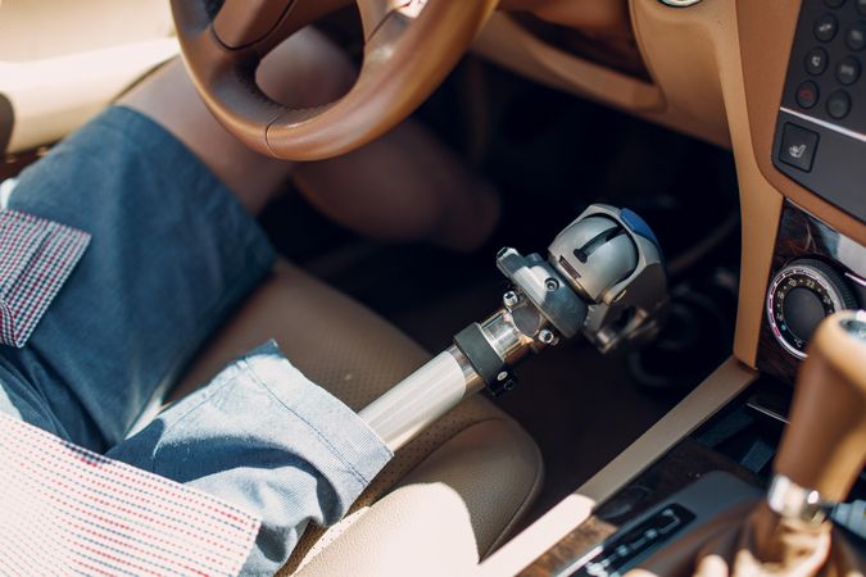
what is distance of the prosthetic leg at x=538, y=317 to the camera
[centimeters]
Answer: Depth: 95.2 centimeters.
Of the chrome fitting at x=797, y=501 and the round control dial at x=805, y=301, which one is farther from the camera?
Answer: I'd go with the round control dial.
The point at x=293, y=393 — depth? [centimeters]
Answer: It's 97.7 centimeters away.
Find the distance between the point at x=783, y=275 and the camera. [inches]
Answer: The point at x=783, y=275 sits about 36.8 inches away.
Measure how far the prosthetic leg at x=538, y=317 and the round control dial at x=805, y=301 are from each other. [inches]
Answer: It comes to 7.2 inches.
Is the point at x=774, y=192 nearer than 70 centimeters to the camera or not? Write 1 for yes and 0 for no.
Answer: 0
